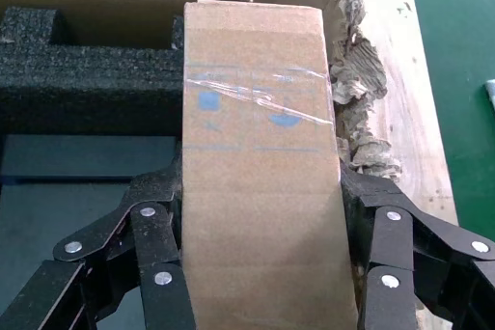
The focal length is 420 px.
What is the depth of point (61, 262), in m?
0.10
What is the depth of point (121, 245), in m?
0.11
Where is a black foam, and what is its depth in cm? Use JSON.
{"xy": [26, 85], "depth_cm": 32.1}
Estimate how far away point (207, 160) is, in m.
0.14
